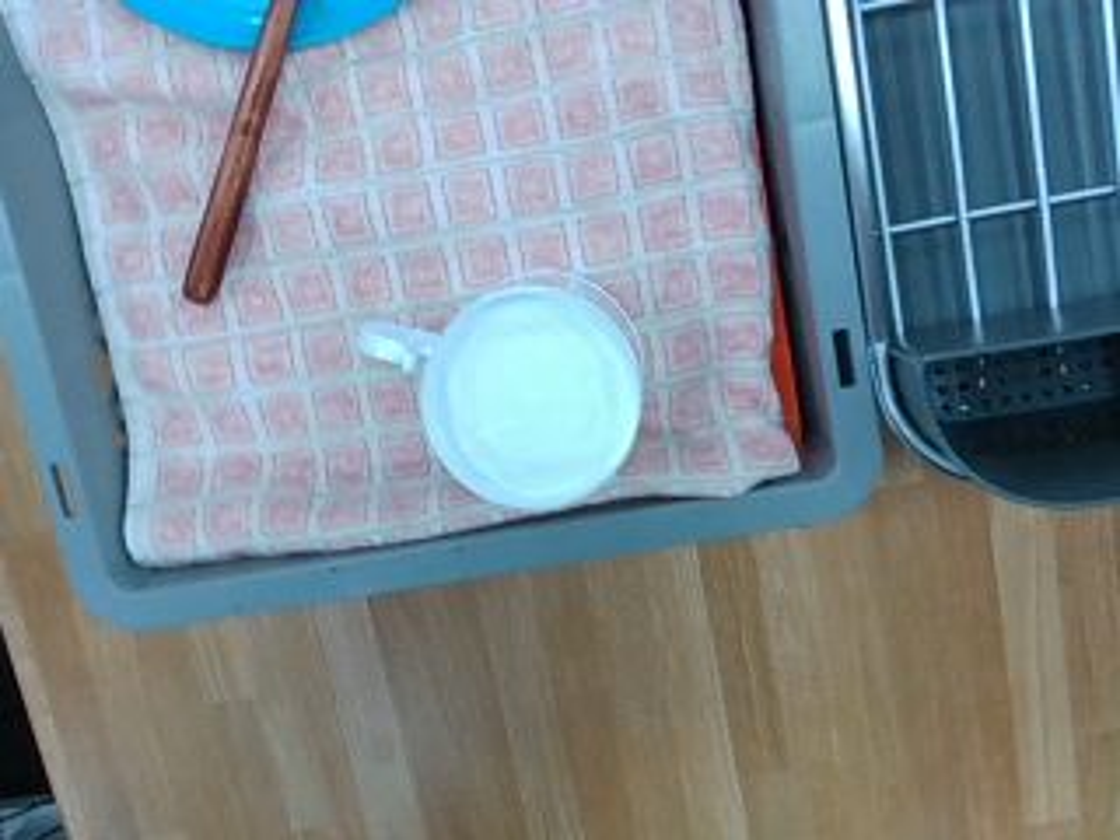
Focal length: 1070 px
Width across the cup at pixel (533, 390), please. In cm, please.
6.7 centimetres
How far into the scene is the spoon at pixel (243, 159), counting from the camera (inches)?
14.8 inches
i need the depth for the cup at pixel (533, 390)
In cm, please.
32.1 centimetres
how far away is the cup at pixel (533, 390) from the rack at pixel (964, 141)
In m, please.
0.223 metres
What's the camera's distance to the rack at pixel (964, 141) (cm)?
42.8 centimetres
